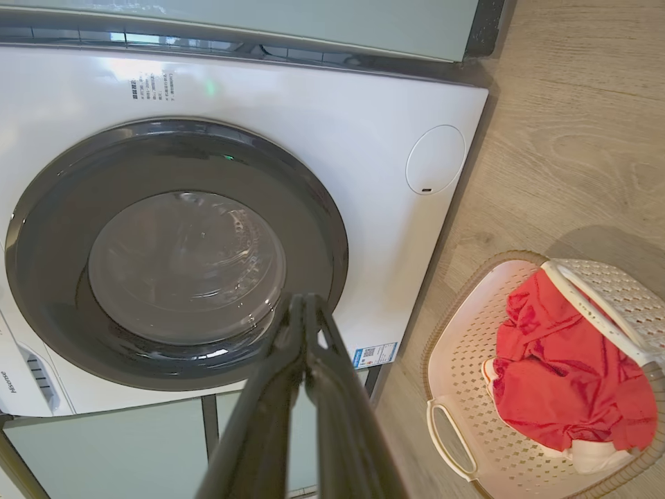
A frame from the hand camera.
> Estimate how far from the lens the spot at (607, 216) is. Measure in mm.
The camera is 437 mm from the spot at (607, 216).
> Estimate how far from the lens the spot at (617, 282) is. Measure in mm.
The camera is 373 mm from the spot at (617, 282).
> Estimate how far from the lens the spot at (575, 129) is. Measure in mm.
The camera is 464 mm from the spot at (575, 129).
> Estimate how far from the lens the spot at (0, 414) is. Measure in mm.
The camera is 548 mm from the spot at (0, 414).
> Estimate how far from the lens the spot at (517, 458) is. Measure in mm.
The camera is 472 mm from the spot at (517, 458).
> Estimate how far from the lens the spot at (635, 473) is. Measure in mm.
The camera is 277 mm from the spot at (635, 473).
